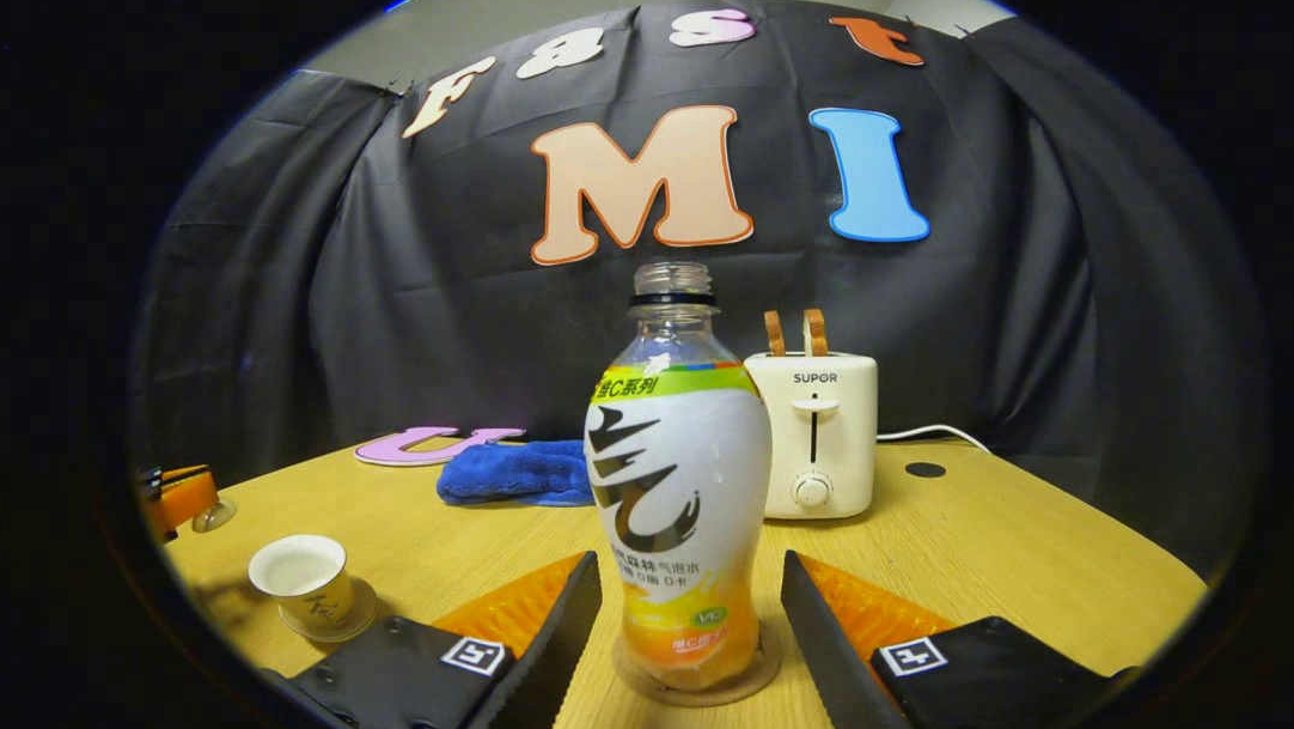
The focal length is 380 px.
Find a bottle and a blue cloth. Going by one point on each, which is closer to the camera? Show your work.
Bottle: pixel (676, 430), depth ≈ 11.9 cm
Blue cloth: pixel (500, 472), depth ≈ 40.5 cm
Depths: 11.9 < 40.5
Closer to the camera: bottle
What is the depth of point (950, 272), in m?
0.570
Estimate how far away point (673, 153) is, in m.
0.558
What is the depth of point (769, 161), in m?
0.557
